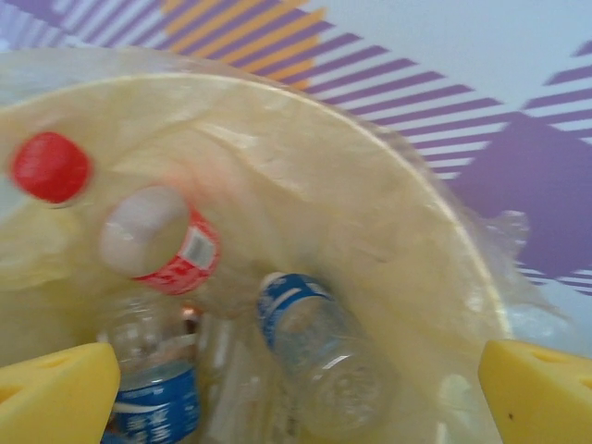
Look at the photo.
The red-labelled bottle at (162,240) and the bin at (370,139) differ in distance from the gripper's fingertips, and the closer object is the bin.
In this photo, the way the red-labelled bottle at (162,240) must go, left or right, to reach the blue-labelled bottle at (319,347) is right.
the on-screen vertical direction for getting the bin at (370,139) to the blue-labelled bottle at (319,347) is down
